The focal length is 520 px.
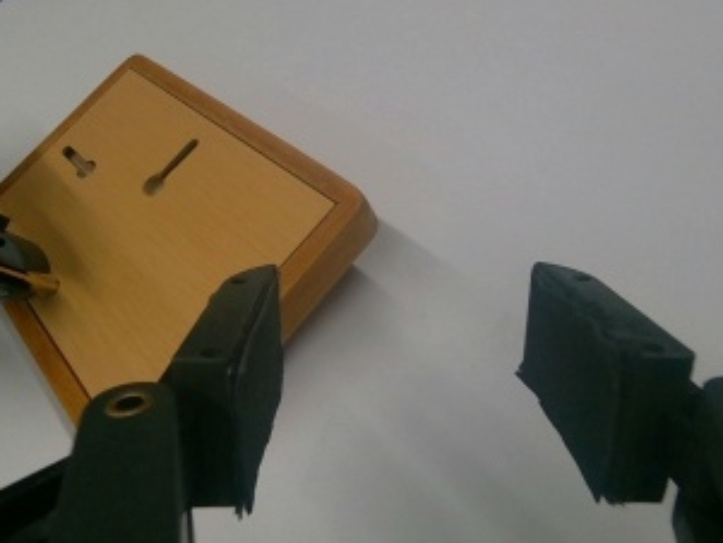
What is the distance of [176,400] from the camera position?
0.067 metres

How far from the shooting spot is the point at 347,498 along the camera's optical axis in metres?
0.161

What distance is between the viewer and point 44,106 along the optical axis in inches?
12.93

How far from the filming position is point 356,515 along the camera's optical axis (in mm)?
157

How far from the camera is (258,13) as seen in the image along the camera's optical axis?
1.134 ft

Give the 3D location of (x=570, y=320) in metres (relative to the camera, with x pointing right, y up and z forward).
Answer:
(0.033, -0.008, 0.082)

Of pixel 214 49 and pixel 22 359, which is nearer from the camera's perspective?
pixel 22 359

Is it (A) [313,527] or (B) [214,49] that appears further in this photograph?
(B) [214,49]

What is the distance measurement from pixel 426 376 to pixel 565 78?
17.0 centimetres

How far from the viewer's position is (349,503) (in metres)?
0.160

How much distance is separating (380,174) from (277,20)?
167mm

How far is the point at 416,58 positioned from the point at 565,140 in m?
0.100

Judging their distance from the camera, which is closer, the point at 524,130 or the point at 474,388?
the point at 474,388

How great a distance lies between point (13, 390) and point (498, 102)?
0.248 meters

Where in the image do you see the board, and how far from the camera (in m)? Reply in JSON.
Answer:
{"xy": [200, 229], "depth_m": 0.202}

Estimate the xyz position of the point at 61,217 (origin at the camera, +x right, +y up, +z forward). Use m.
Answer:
(-0.134, 0.024, 0.232)

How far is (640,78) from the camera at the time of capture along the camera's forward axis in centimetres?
24.6

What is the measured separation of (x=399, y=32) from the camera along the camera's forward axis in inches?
11.87
